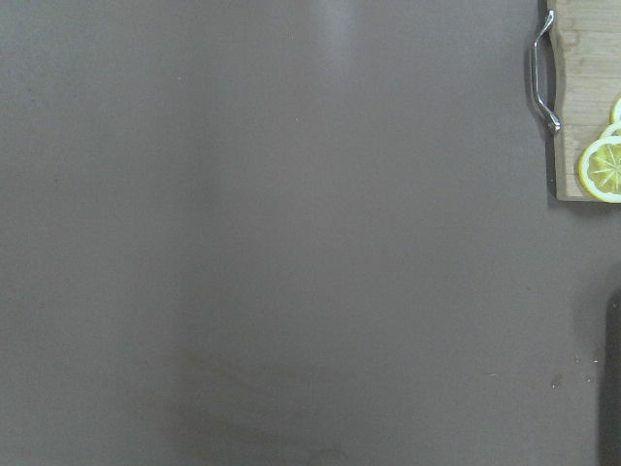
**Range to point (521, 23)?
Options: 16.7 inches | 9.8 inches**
16.7 inches

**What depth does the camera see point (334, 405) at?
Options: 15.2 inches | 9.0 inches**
15.2 inches

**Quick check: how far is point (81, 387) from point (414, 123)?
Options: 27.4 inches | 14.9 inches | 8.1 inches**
14.9 inches

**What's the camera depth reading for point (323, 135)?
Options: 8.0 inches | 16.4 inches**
16.4 inches

